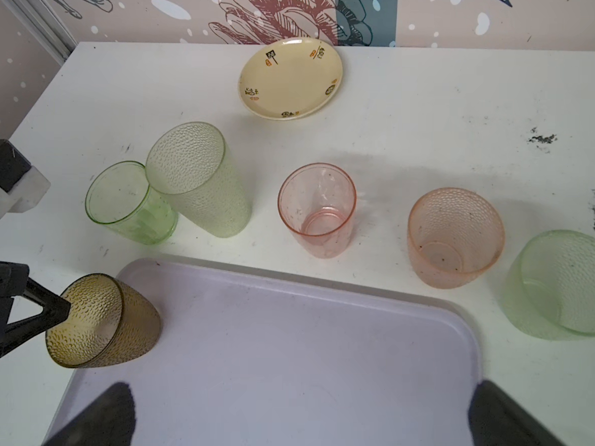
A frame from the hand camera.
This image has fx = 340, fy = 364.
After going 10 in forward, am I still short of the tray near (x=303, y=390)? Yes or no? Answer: No
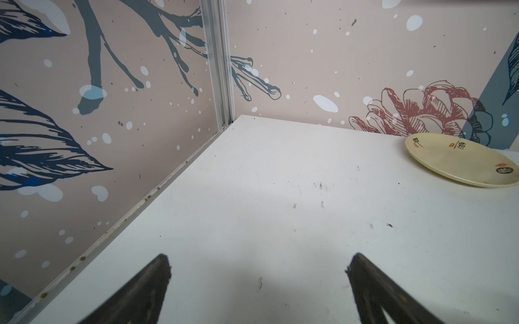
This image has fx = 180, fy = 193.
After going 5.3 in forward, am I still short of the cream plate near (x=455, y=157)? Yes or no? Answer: Yes
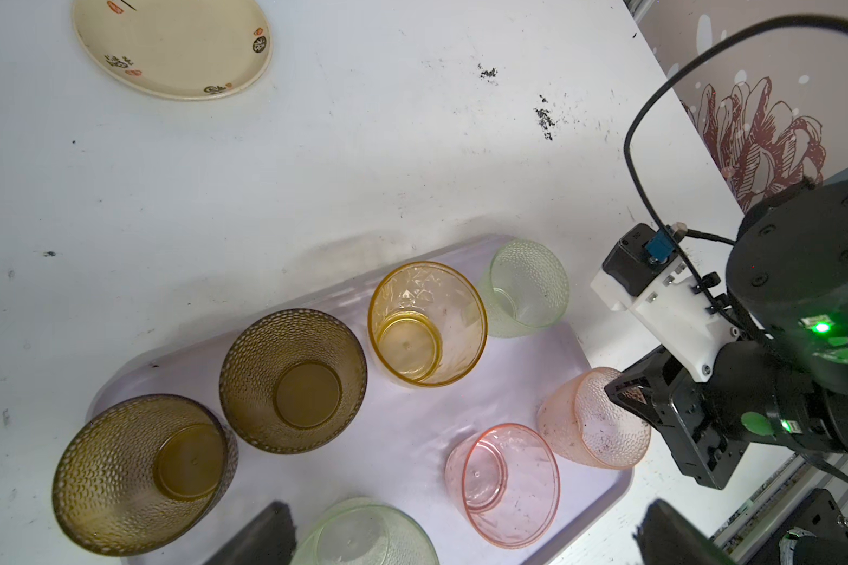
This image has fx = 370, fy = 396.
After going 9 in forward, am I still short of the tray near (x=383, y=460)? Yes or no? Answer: No
